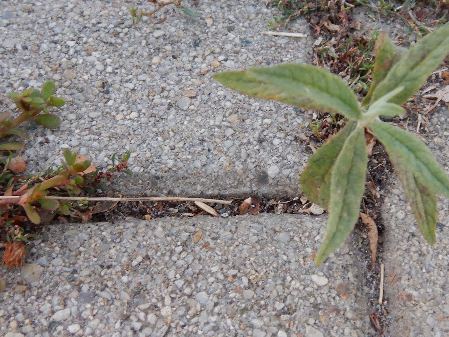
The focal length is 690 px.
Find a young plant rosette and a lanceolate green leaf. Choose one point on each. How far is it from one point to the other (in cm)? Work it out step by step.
Young plant rosette: pixel (349, 143), depth ≈ 29.9 cm
Lanceolate green leaf: pixel (296, 88), depth ≈ 28.5 cm
Difference across the image ≈ 3.2 cm
Depth difference = 29.9 - 28.5 = 1.4 cm
Total distance = sqrt(difference across the image^2 + depth difference^2) = sqrt(3.2^2 + 1.4^2) = 3.5 cm
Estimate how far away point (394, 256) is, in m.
0.33
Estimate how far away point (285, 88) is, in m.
0.28
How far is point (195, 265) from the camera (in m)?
0.32
